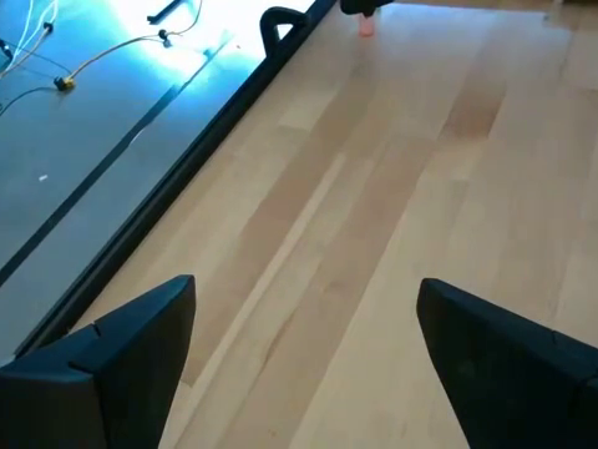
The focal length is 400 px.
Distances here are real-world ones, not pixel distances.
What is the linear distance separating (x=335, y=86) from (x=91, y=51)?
2.712 m

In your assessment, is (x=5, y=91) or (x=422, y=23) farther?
(x=5, y=91)

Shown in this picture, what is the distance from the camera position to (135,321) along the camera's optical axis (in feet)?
0.245

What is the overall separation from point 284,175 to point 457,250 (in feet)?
0.646

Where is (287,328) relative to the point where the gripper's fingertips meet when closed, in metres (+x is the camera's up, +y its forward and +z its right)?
(-0.070, 0.240, -0.013)

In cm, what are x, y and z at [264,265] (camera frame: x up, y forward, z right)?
(-3.9, 39.1, -3.4)

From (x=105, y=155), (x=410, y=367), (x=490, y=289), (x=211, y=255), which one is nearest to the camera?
(x=410, y=367)

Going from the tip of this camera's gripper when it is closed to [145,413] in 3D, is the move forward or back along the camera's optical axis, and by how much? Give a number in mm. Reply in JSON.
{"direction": "back", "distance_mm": 35}

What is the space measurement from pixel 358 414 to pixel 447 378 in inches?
9.22

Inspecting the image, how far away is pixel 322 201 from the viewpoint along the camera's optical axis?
1.399ft

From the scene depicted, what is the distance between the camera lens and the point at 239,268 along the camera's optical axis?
39.3 centimetres

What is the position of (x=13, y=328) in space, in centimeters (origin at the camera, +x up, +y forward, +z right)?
(-39.3, 143.6, -108.1)

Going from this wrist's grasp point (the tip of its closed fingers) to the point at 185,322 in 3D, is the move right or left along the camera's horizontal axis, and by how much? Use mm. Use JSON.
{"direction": "left", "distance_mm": 30}

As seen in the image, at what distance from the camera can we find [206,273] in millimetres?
395

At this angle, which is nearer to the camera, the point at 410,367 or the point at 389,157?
the point at 410,367

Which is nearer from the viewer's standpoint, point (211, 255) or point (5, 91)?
point (211, 255)

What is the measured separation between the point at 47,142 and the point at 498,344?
8.233 feet

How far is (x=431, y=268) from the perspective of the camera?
0.363 metres

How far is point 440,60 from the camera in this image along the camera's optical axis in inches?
20.86

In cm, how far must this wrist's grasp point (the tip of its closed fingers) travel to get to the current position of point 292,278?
27.0

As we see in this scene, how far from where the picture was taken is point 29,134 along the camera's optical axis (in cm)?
217.9

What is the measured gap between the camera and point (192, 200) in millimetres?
457

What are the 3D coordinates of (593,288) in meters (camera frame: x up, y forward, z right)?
(-0.051, 0.332, 0.232)

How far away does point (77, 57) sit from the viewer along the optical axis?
2590 millimetres

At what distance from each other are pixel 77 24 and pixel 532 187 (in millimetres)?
3417

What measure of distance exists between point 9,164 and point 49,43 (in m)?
1.248

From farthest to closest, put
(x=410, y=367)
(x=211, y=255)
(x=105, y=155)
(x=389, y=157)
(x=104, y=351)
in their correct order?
(x=105, y=155) → (x=389, y=157) → (x=211, y=255) → (x=410, y=367) → (x=104, y=351)
